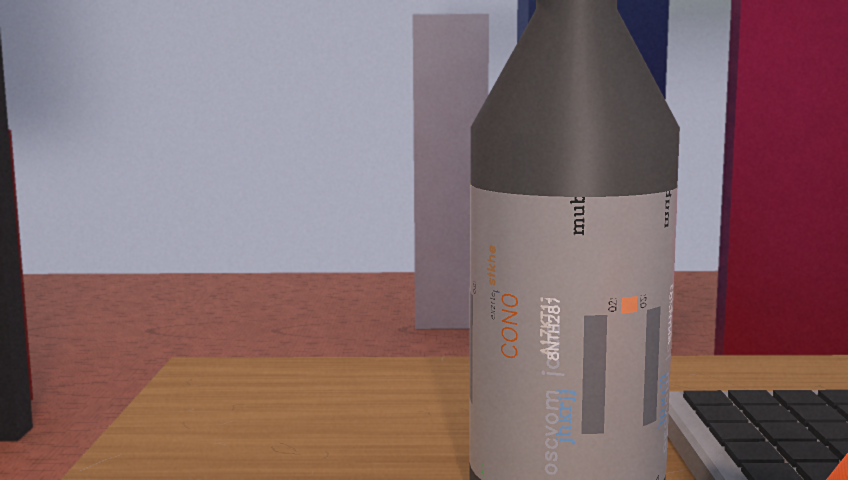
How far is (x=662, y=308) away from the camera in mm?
303

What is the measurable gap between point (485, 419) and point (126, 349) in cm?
340.0

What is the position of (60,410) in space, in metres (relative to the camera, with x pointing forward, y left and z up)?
(2.877, 1.099, -0.516)

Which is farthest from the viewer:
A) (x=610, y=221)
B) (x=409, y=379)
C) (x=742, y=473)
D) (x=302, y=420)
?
(x=409, y=379)

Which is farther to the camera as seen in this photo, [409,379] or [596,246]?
[409,379]

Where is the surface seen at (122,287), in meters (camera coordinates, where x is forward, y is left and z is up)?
(4.525, 1.434, -0.226)

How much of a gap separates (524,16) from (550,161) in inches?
126.12

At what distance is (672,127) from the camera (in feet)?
0.97

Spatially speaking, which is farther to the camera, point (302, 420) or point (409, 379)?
point (409, 379)

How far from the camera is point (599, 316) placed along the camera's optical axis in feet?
0.96

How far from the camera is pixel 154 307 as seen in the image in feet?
13.56

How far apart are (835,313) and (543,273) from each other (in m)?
2.24

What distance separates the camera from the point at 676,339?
3593 mm

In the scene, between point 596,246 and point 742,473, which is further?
point 742,473

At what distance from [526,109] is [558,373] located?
8.2 centimetres

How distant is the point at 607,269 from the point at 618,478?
0.225ft

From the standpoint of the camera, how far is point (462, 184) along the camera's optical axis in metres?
3.65

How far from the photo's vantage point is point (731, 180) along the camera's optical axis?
7.401 feet

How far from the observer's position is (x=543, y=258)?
291 mm

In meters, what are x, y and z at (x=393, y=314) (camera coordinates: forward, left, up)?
(3.989, 0.128, -0.312)

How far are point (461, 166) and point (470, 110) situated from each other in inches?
8.46

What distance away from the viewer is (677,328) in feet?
12.29

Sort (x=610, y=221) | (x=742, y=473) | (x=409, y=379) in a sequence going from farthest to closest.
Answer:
(x=409, y=379), (x=742, y=473), (x=610, y=221)
